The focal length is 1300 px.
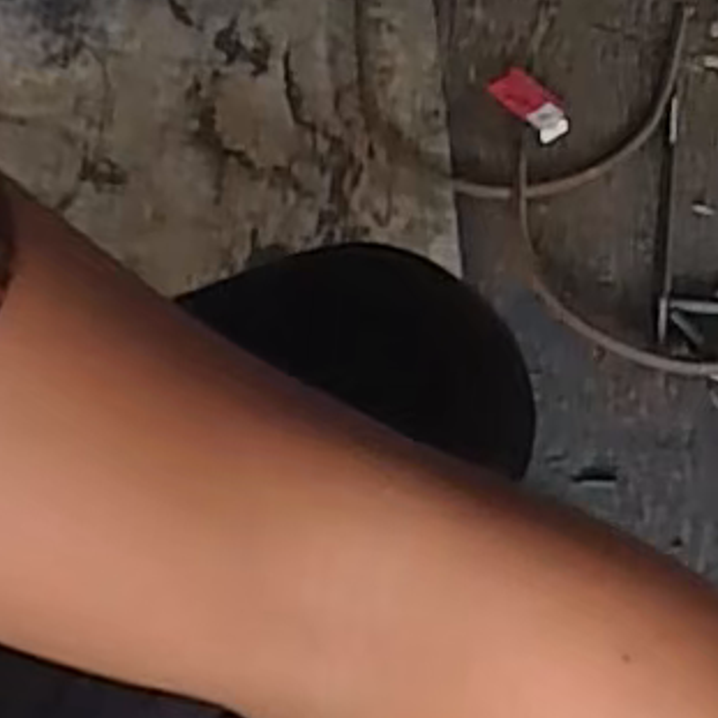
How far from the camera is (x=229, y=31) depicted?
121.1cm

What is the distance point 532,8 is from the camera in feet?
3.887

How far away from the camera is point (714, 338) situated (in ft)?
3.068

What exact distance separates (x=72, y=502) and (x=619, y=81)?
0.950 metres

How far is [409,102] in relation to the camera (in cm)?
112.6

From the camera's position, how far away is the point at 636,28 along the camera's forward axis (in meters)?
1.144

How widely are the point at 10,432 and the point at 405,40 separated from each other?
0.979m

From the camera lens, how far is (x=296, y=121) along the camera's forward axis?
112.4cm

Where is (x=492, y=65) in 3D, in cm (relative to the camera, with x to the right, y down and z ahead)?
(12.0, -26.4, 114.8)

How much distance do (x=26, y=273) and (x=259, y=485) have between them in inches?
2.41

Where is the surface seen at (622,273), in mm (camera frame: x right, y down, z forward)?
(202, -66, 984)

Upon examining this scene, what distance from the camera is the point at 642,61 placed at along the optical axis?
3.697 ft

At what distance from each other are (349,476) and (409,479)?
1.3 centimetres

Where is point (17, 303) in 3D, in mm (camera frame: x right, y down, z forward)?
(-61, -10, 243)

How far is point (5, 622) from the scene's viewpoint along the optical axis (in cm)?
26.3

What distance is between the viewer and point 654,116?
1.078 metres
